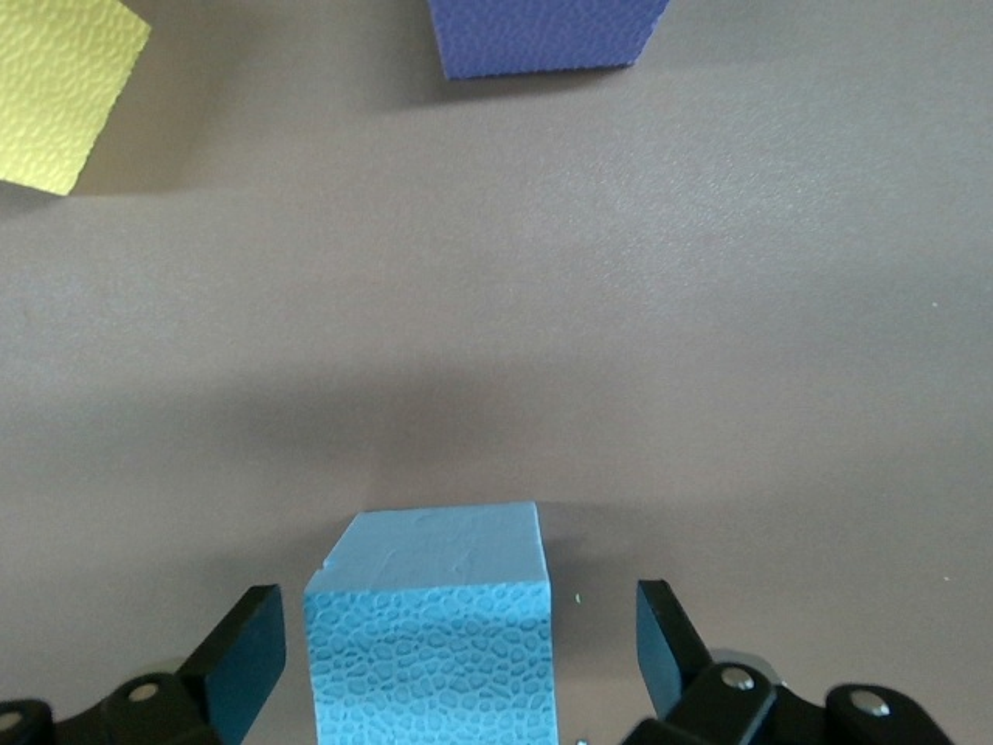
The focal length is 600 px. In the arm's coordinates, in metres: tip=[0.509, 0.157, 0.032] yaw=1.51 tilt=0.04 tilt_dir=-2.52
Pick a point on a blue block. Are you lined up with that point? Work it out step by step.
Blue block: at (430, 629)
Where the gripper would land: (460, 593)
Offset right in the image ~ -0.005 m
Offset up in the image ~ 0.004 m
Image right, in the arm's axes = (cos(yaw), sin(yaw)) = (cos(1.51), sin(1.51)) = (0.061, 0.998)
Image up, in the arm's axes = (-sin(yaw), cos(yaw)) = (-0.998, 0.061)
Move = offset right * image right + offset up * image up = -0.005 * (0.061, 0.998) + 0.004 * (-0.998, 0.061) = (-0.004, -0.005) m
New position = tip + move = (0.509, 0.157) + (-0.004, -0.005) = (0.505, 0.152) m
Distance to move = sqrt((-0.004)**2 + (-0.005)**2) = 0.006 m
Lined up (within 0.02 m)? 0.006 < 0.02, so yes
